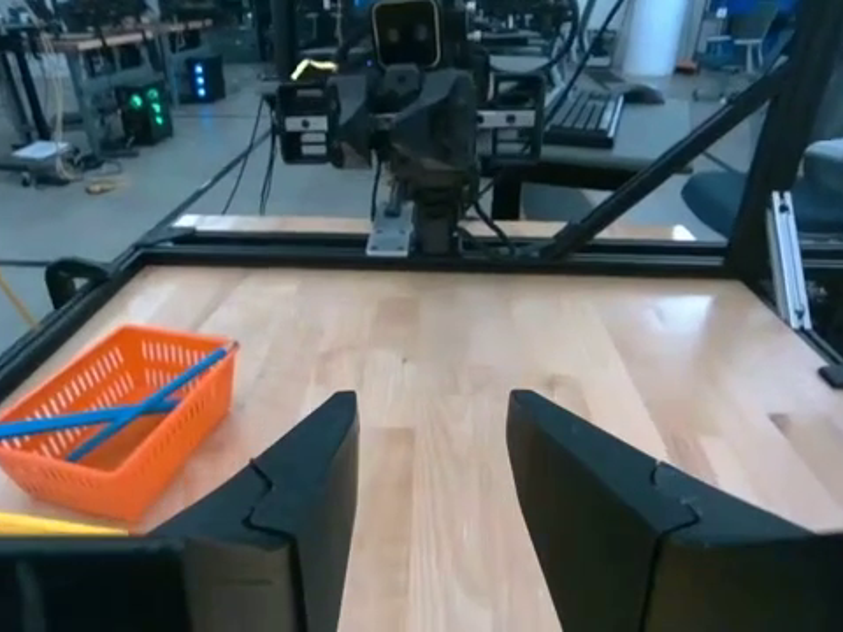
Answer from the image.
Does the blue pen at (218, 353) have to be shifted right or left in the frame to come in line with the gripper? Right.
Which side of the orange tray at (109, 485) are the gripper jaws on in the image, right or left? Right.
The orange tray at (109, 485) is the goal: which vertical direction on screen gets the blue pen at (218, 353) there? Down.
